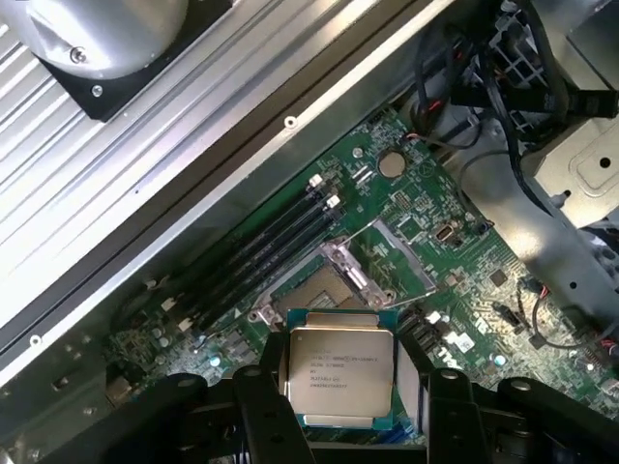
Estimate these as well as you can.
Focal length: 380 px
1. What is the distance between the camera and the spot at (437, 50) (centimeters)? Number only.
28.0
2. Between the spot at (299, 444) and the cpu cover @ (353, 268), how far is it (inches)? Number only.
8.7
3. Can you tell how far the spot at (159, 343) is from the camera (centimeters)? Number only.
30.6
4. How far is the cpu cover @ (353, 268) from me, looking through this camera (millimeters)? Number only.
290
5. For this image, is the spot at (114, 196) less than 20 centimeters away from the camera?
no
